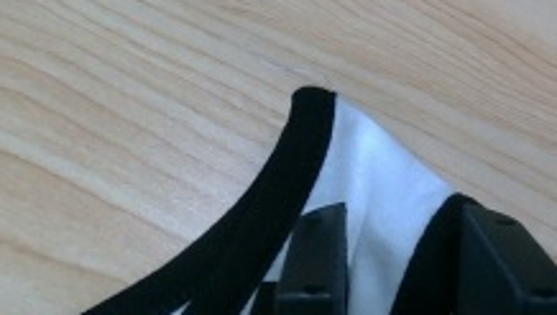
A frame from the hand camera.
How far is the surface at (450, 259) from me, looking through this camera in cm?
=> I'd say 8.9 cm.
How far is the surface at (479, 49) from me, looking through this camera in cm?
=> I'd say 14.2 cm.
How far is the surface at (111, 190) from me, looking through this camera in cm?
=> I'd say 13.0 cm.
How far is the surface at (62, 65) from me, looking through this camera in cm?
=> I'd say 15.3 cm.
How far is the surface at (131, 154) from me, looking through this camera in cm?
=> I'd say 13.5 cm.
